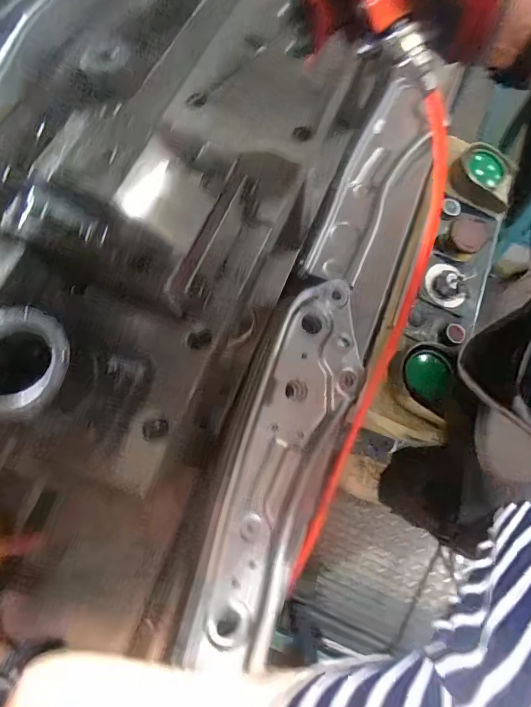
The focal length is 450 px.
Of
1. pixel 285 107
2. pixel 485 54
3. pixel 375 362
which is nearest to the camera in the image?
pixel 485 54

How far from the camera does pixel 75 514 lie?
21.79 inches

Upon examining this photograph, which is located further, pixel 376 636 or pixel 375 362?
pixel 376 636

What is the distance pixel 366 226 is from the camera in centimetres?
65.8

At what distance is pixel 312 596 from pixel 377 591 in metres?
0.169

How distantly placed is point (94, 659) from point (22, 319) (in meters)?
0.249

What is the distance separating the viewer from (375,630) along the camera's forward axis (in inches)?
47.79

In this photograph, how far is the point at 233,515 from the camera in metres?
0.474

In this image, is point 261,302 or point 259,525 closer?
point 259,525

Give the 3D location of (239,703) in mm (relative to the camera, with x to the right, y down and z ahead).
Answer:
(-16, 223, 321)

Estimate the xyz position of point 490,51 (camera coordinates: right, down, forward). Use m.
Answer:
(0.177, -0.236, 0.324)

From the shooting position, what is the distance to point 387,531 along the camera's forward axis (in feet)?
4.124

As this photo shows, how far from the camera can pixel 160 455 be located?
35.7cm

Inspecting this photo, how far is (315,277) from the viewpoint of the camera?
630 millimetres

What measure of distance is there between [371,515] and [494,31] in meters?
1.168

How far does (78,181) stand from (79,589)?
0.436m

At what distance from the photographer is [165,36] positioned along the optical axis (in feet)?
1.462

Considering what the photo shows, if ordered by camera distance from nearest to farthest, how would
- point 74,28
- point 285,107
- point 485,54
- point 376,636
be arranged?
point 485,54 < point 74,28 < point 285,107 < point 376,636

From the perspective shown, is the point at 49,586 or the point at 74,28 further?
the point at 49,586

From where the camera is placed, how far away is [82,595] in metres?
0.527

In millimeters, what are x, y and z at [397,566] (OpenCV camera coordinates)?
(349, 549, 1243)

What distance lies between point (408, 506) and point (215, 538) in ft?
2.022

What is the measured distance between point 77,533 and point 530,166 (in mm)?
1091
